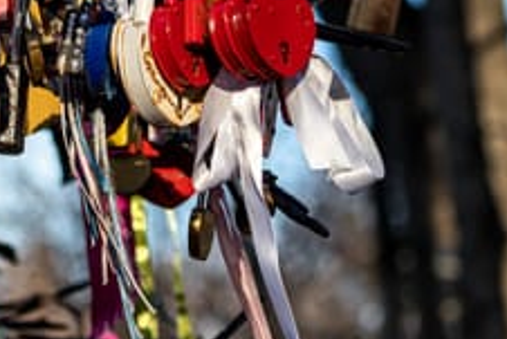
Q: Need depth of the spot at (182,55) from the camera.
1) 4.76 m
2) 1.29 m
3) 0.67 m
4) 2.48 m
A: 2)
Q: how far apart the hanging lock at (14,68) and the white ribbon at (330,126)
1) 0.11 m
2) 0.16 m
A: 2)
Q: How far back from the lens is the heart-shaped padlock at (144,59)?
1) 0.64 m
2) 1.31 m
A: 2)
Q: I'd like the distance from the camera to the hanging lock at (14,68).
1) 0.46 m
2) 1.34 m
3) 0.78 m
A: 2)
Q: What's the depth of the white ribbon at (330,126) in this frame?
1) 2.10 m
2) 0.81 m
3) 1.30 m
A: 3)
Q: Length of the straight line joining the spot at (28,93) and the heart-shaped padlock at (144,59)?
1) 0.08 m
2) 0.16 m
3) 0.73 m
4) 0.34 m
A: 1)
Q: Would you say the spot at (28,93) lies more than 3 m from where the camera is?
1) Yes
2) No
A: 2)
